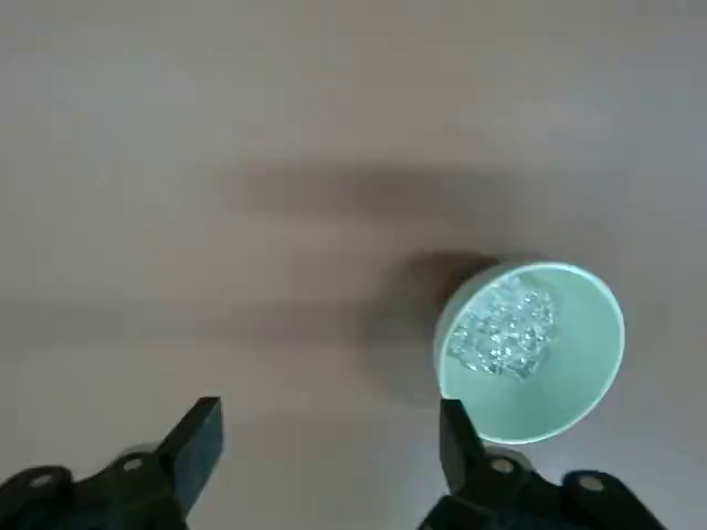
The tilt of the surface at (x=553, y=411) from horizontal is 65°.
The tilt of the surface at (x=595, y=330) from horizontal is 68°.
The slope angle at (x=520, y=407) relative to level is 57°.
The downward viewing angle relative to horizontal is 73°.
